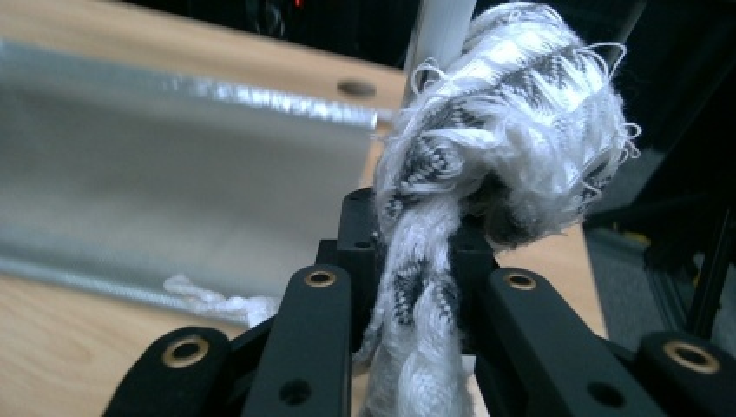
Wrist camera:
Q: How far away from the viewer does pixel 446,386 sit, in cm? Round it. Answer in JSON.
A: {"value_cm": 7}
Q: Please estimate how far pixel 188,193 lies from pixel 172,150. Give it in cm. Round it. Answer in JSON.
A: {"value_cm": 6}
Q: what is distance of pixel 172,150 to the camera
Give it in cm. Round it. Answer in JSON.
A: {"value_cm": 32}
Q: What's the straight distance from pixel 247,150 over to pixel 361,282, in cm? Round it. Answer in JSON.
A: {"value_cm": 28}
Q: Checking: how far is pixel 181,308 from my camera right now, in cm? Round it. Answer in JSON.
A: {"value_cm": 21}
